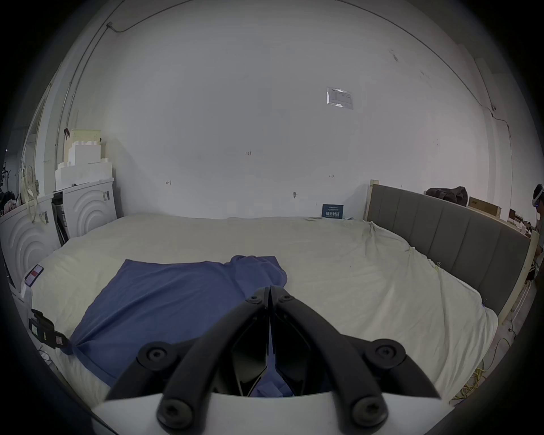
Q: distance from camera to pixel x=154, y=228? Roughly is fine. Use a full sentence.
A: The distance between the lens and pixel x=154, y=228 is 81 centimeters.
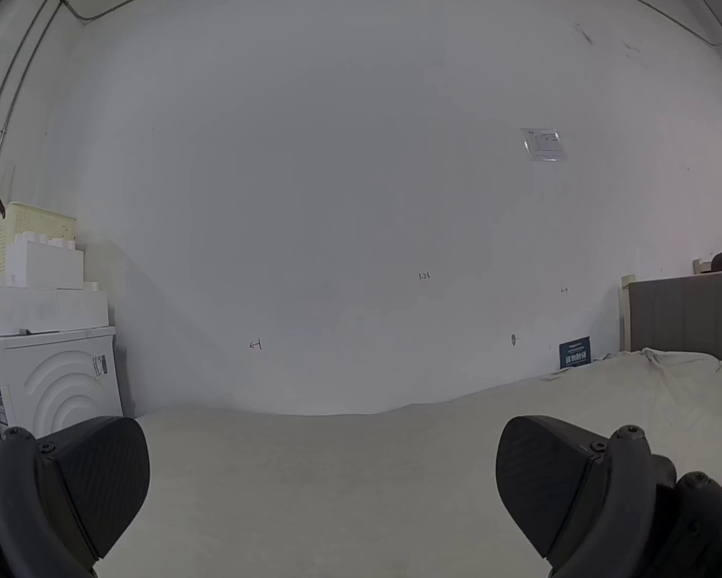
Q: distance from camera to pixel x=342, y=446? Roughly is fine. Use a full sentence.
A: The distance between the lens and pixel x=342, y=446 is 79 centimeters.
